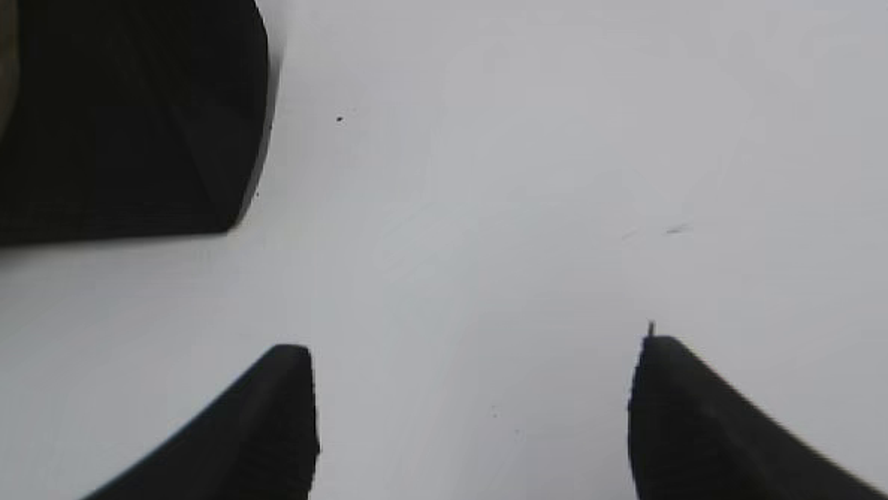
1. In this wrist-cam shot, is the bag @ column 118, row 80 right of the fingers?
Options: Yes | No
No
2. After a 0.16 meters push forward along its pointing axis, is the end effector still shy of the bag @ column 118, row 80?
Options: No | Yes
Yes
